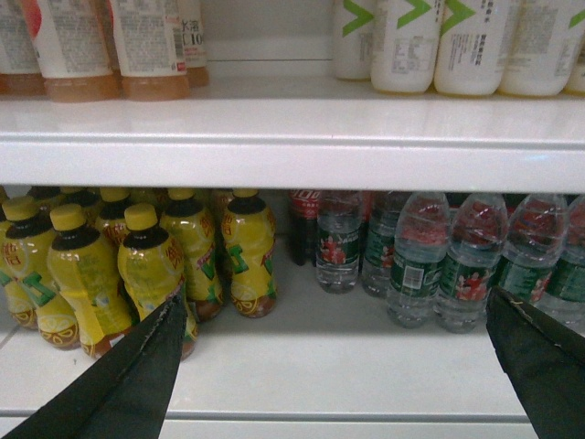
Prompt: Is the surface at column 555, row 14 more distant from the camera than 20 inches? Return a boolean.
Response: False

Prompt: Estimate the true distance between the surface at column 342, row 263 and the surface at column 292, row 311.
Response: ~4.0 inches.

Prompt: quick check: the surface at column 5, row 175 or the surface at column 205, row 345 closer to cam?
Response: The surface at column 5, row 175.

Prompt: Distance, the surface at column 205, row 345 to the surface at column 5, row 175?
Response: ~12.4 inches.

